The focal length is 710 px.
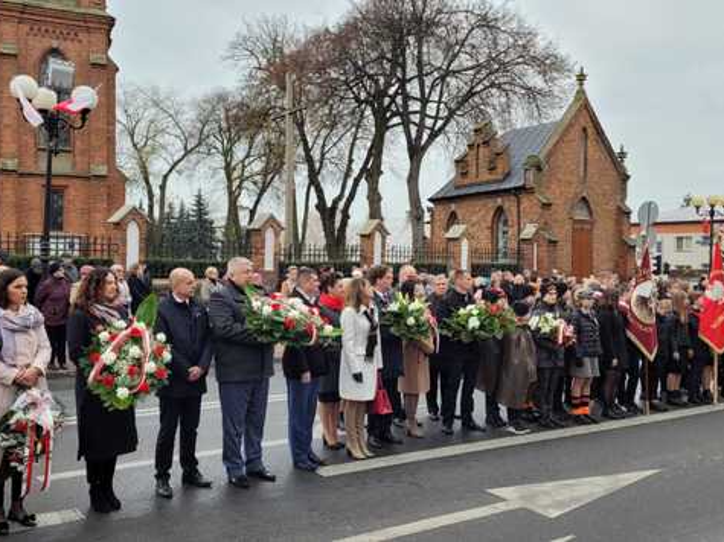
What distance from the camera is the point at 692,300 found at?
456 inches

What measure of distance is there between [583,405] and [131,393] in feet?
20.7

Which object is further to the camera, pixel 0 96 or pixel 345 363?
pixel 0 96

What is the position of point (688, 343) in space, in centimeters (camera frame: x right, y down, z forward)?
(504, 112, 1090)

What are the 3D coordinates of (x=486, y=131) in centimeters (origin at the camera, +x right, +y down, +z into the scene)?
(655, -731, 3702)

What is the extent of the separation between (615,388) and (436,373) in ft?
9.10

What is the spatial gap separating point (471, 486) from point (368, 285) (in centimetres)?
232

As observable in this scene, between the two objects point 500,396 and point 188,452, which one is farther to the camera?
point 500,396

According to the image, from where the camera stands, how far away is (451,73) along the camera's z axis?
32553 millimetres

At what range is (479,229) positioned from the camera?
37861 mm

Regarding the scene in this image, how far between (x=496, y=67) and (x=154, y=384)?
96.5ft

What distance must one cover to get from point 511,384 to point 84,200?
89.1ft

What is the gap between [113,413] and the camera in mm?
5598

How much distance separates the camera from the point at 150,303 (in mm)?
5777

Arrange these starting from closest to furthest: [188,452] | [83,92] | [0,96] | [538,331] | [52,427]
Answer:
[52,427], [188,452], [538,331], [83,92], [0,96]

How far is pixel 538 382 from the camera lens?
9237 mm

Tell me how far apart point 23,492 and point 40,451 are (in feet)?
1.24

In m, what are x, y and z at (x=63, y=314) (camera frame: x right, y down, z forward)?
(-5.11, 0.74, 12.09)

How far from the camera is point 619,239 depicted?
37.8 m

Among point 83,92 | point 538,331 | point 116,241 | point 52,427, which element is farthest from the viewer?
point 116,241

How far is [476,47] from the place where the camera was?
32270 mm

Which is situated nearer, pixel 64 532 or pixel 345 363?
pixel 64 532

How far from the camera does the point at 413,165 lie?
34057 millimetres
